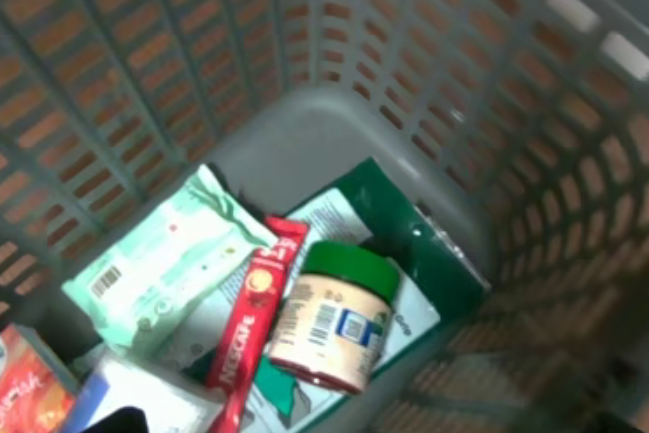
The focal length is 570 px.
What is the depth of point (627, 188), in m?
0.291
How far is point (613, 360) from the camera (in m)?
0.181
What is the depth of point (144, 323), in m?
0.384
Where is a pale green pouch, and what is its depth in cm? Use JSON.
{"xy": [142, 284], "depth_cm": 39.2}
